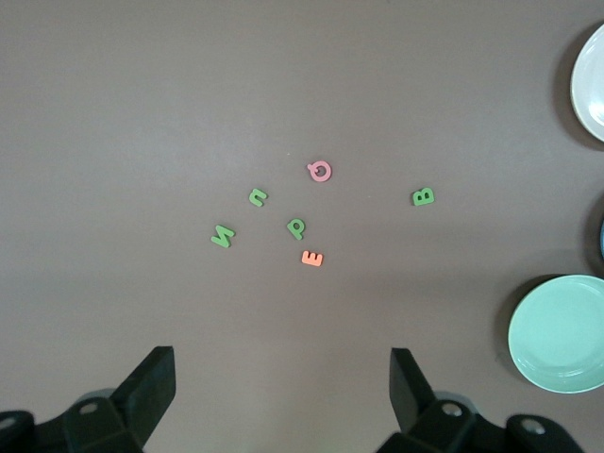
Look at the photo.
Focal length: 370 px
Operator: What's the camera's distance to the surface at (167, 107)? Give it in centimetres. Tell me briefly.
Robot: From where the picture was taken, the surface at (167, 107) is about 59.3 centimeters away.
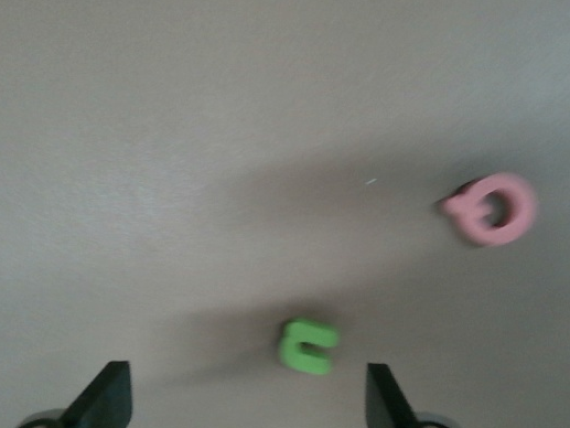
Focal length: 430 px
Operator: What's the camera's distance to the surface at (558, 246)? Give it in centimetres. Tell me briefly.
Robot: From where the picture was taken, the surface at (558, 246) is about 21.0 centimeters away.
